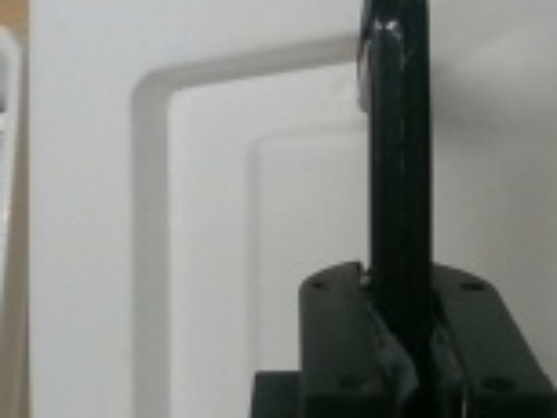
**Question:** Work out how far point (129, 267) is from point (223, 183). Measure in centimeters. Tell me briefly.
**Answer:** 2.7 cm or so.

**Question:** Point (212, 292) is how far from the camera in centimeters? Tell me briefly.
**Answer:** I'd estimate 14.8 cm.

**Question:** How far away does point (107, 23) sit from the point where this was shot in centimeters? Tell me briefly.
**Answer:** That's 16.1 cm.

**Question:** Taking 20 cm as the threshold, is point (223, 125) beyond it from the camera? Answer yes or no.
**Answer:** No

